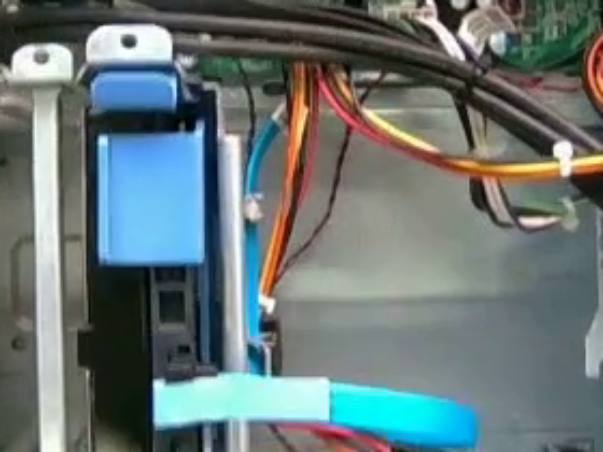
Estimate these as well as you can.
Does the point at column 130, row 300 or the point at column 522, row 196 sit farther from the camera? Tell me briefly.
=> Looks like the point at column 522, row 196.
whats closer to the camera the point at column 104, row 72 or the point at column 554, row 388
Answer in a sentence.
=> The point at column 104, row 72 is in front.
Checking: how far is the point at column 526, row 382 from my camera right now? (Unit: centimeters) Tell me briefly.
=> Around 33.9cm.
